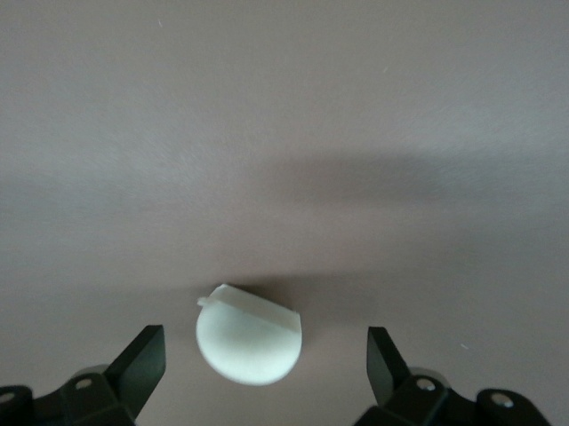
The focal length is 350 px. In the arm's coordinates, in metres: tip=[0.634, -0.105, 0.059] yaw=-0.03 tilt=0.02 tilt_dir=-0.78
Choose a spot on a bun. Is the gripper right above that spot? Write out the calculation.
Bun: pixel (250, 347)
Where the gripper would land: (269, 308)
Offset right in the picture ≈ -0.011 m
Offset up in the picture ≈ -0.019 m
Picture right, in the arm's axes = (cos(yaw), sin(yaw)) = (cos(-0.03), sin(-0.03)) = (1.000, -0.030)
Picture up, in the arm's axes = (-sin(yaw), cos(yaw)) = (0.030, 1.000)
Move = offset right × picture right + offset up × picture up = -0.011 × (1.000, -0.030) + (-0.019) × (0.030, 1.000) = (-0.012, -0.019) m
New position = tip + move = (0.634, -0.105) + (-0.012, -0.019) = (0.622, -0.124) m
Distance to move = √((-0.012)² + (-0.019)²) = 0.022 m
Lined up (within 0.02 m)? 0.022 ≥ 0.02, so no
